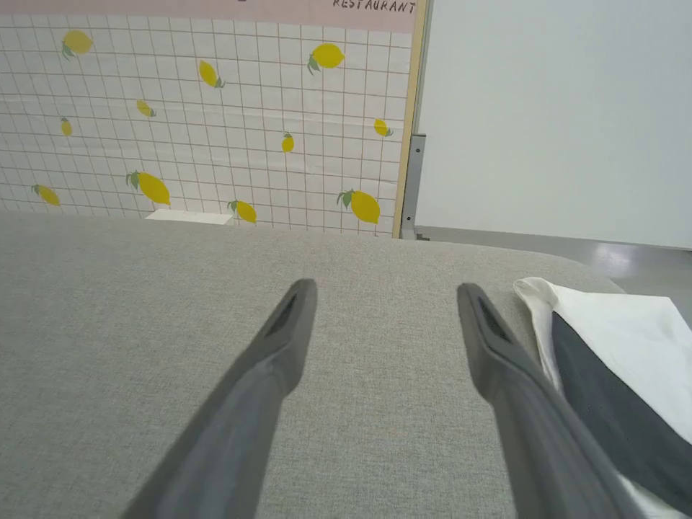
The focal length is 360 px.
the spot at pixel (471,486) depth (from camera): 200 mm
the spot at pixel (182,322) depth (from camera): 310 mm
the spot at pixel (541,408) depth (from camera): 64 mm
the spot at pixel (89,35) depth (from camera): 841 mm
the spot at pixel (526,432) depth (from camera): 62 mm
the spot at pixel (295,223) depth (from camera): 1009 mm
